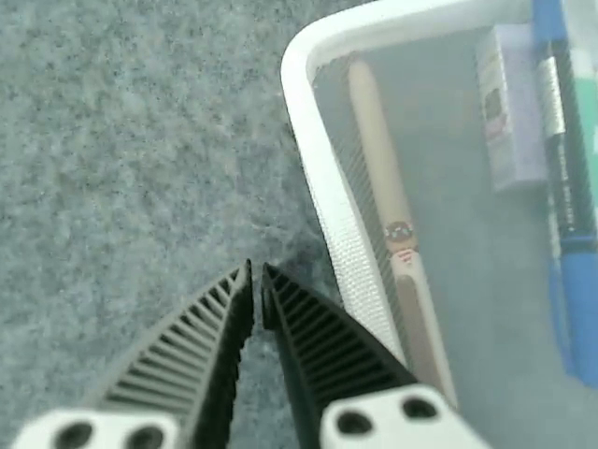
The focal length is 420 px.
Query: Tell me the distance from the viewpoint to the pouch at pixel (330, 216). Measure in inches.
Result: It's roughly 5.5 in from the lens.
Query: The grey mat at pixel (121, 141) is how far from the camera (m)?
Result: Looks like 0.158 m.
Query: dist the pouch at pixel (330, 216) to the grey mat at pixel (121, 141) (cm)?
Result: Just about 8.4 cm.
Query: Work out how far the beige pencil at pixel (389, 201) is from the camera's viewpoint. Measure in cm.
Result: Around 15.1 cm.
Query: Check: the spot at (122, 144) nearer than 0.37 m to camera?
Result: Yes
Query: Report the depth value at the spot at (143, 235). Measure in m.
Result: Depth: 0.152 m.
